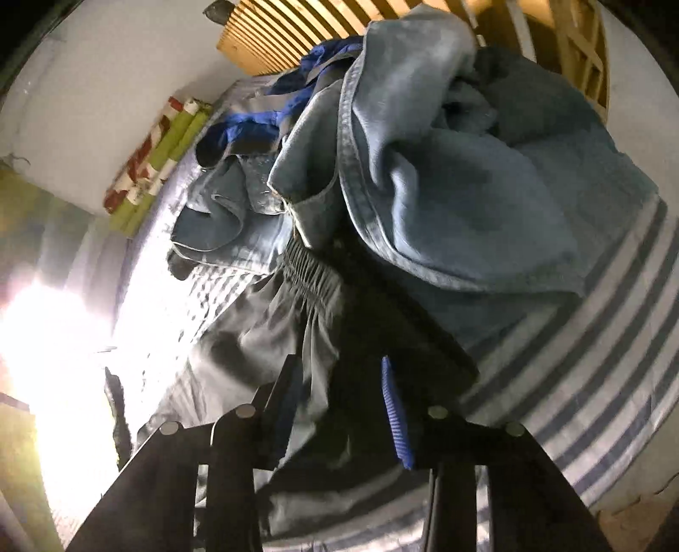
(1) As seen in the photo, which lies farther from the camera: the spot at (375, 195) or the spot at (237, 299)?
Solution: The farther one is the spot at (237, 299).
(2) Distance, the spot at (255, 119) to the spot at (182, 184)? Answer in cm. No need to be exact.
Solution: approx 66 cm
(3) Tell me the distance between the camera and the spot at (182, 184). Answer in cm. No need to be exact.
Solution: Depth: 72 cm.
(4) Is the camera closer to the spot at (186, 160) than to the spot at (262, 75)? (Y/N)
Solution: N
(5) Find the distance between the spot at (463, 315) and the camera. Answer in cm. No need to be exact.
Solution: It's about 14 cm away.
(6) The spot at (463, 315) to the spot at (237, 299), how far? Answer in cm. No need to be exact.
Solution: ~24 cm
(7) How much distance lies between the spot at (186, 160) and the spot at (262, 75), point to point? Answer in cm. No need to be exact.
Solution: About 49 cm apart.
